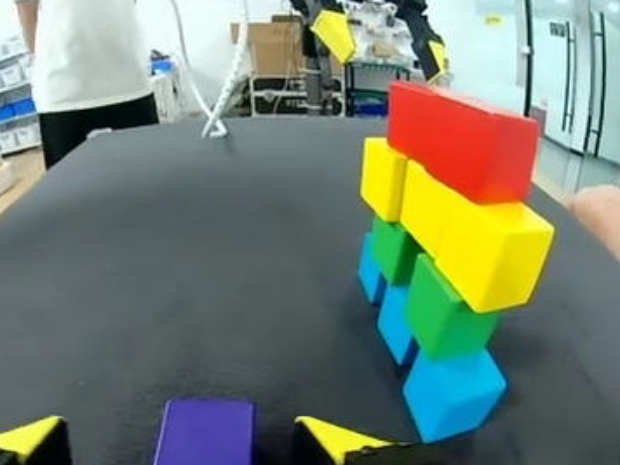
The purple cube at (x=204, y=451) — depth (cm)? It's about 8.8 centimetres away.
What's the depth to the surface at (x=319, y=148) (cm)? Its depth is about 46.4 centimetres.
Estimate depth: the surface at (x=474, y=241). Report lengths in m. Roughly 0.110 metres.
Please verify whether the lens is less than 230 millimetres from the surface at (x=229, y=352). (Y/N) Y
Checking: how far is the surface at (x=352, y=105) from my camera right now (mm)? About 3977 millimetres from the camera.
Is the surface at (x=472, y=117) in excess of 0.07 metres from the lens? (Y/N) Y
